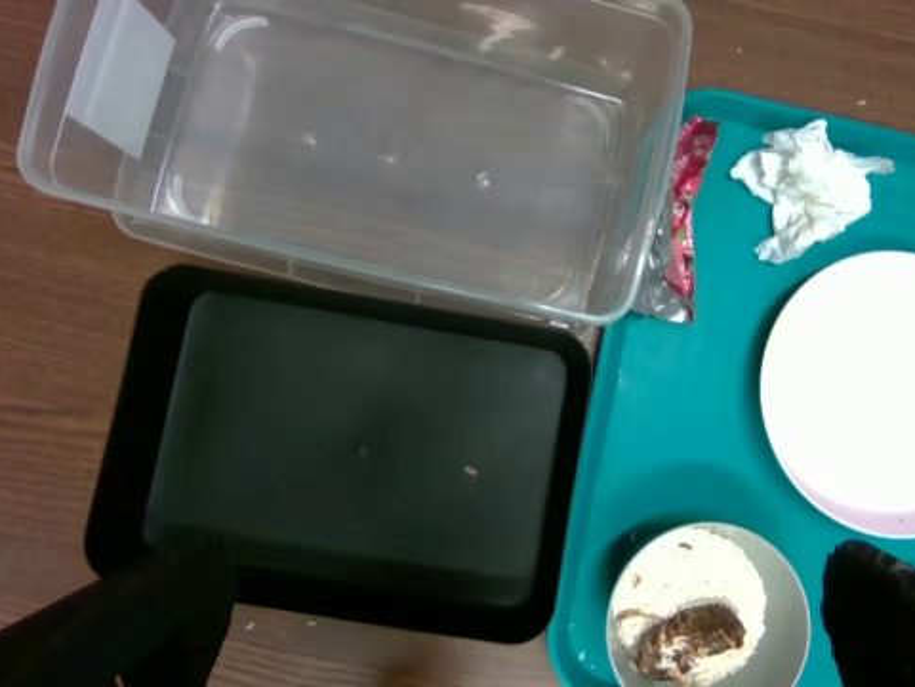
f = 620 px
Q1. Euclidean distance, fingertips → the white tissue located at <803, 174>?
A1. 38.3 cm

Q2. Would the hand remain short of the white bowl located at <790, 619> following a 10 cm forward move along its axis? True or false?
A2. true

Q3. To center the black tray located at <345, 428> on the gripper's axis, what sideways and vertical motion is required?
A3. 11.9 cm to the left, then 15.0 cm down

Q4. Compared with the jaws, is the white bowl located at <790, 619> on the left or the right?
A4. right

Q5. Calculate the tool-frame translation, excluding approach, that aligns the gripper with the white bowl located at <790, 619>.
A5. 15.8 cm to the right, then 24.4 cm down

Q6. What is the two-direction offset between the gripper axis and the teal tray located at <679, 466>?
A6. 9.8 cm to the right, then 18.1 cm down

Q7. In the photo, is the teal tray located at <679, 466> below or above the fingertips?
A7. above

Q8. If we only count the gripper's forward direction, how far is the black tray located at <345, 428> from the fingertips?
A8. 26.2 cm

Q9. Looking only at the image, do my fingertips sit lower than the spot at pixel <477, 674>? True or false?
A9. false

